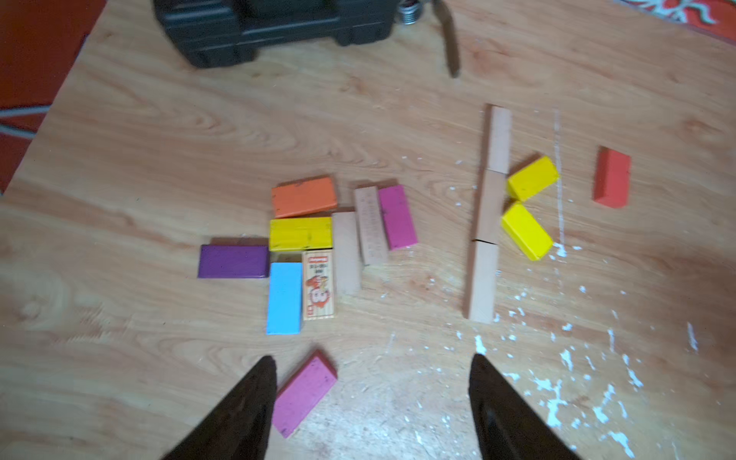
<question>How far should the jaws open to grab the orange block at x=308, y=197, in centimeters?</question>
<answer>around 3.2cm</answer>
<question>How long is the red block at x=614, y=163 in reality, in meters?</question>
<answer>around 0.065m</answer>
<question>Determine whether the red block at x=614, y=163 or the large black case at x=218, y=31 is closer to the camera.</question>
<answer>the large black case</answer>
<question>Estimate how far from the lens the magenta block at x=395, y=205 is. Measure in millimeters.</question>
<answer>around 267mm</answer>
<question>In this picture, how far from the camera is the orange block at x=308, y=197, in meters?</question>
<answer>around 0.259m</answer>
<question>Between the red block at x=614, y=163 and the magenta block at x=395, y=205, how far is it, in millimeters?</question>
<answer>around 274mm</answer>
